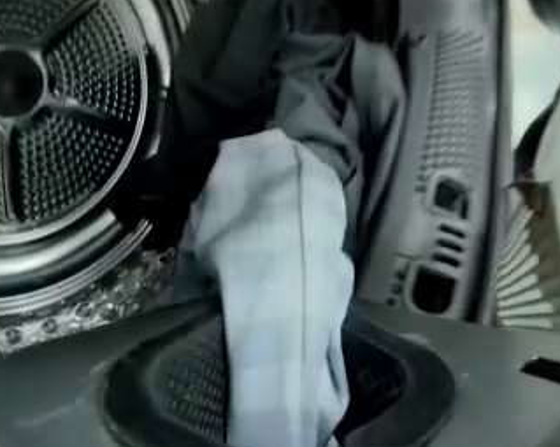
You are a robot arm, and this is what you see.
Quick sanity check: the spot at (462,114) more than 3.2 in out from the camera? Yes.
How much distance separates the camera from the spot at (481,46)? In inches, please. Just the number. 5.2
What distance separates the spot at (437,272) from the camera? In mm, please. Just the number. 127
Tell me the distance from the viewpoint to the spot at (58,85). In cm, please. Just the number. 25.6
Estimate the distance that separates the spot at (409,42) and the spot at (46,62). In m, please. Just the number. 0.422
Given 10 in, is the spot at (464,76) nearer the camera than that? Yes.
